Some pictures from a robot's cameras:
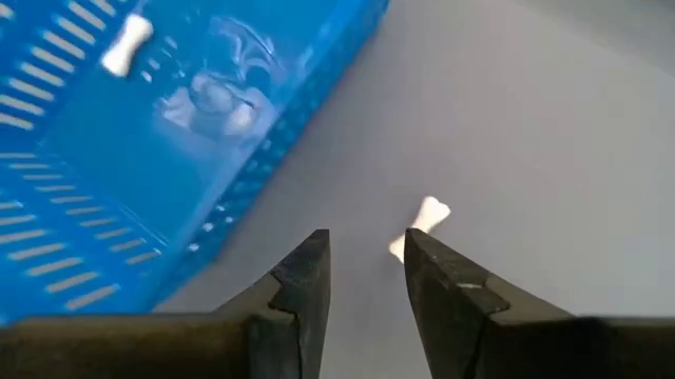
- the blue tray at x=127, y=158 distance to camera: 14 cm
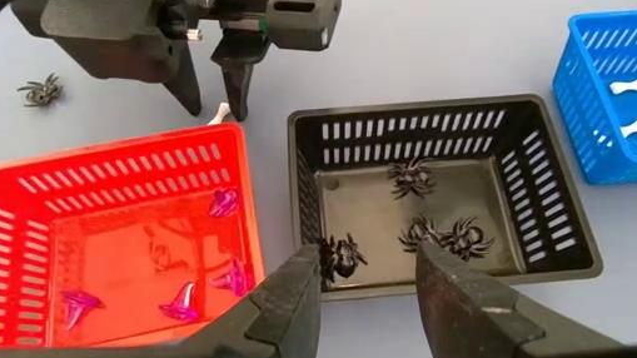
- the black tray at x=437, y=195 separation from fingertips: 18 cm
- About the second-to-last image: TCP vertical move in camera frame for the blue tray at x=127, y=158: up
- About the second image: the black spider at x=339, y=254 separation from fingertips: 15 cm
